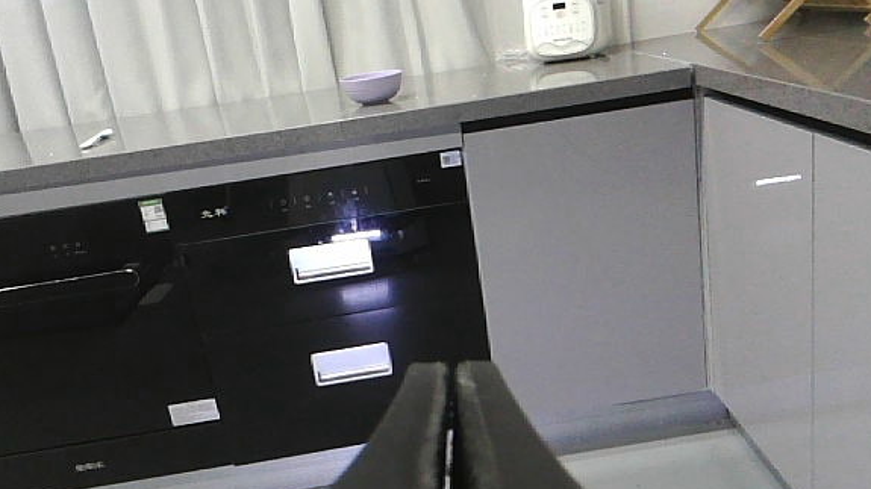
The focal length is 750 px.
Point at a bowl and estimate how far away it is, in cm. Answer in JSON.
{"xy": [371, 84], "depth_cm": 151.1}
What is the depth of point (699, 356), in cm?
164.1
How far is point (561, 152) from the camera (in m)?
1.471
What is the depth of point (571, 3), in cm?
172.8
